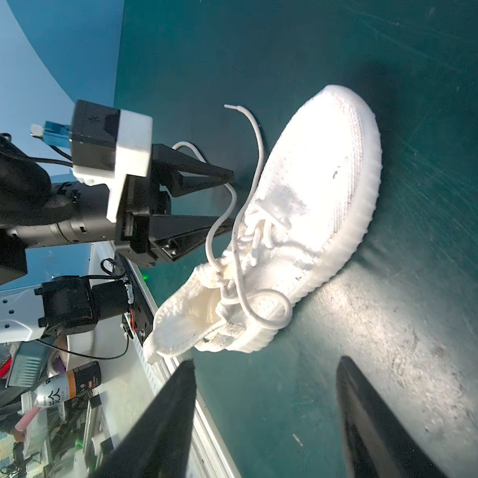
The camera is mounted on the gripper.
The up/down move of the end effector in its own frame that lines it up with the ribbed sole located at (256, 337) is 10.6 centimetres down.
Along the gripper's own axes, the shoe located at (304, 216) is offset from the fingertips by 3.3 centimetres to the right, 0.4 centimetres up and 10.8 centimetres forward.
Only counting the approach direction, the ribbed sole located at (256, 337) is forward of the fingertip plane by 10.6 centimetres.
